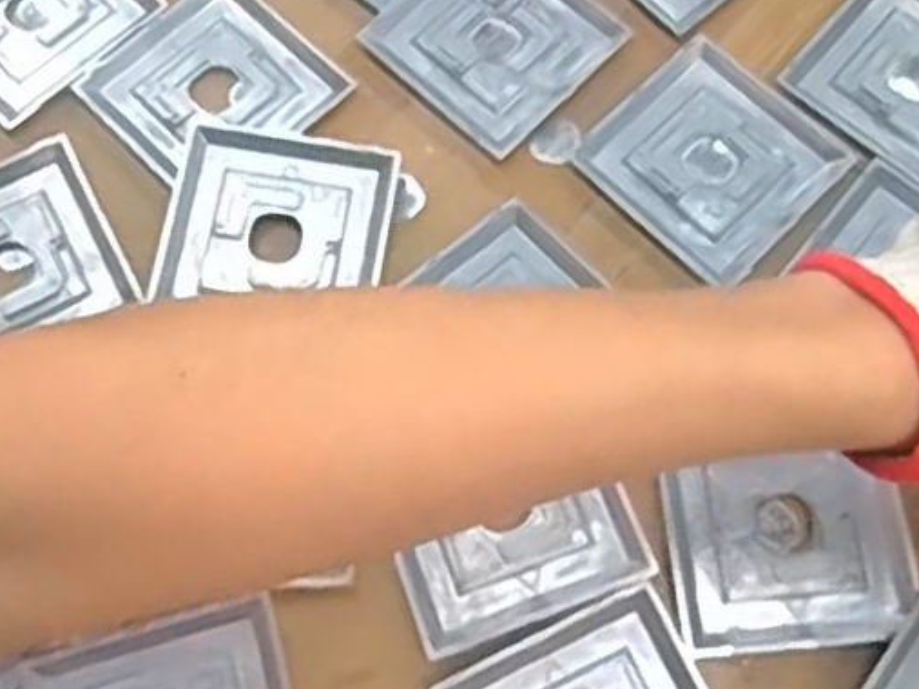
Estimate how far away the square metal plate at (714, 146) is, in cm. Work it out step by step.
Opposite edges: (635, 89), (789, 231)
True span ≈ 9.1 cm
Apparent span = √((789 − 635)² + (231 − 89)²) = 209 px
Focal length ≈ 1200 px
Depth = focal length × true span ÷ apparent span = 1200 × 9.1 ÷ 209 = 52.2 cm
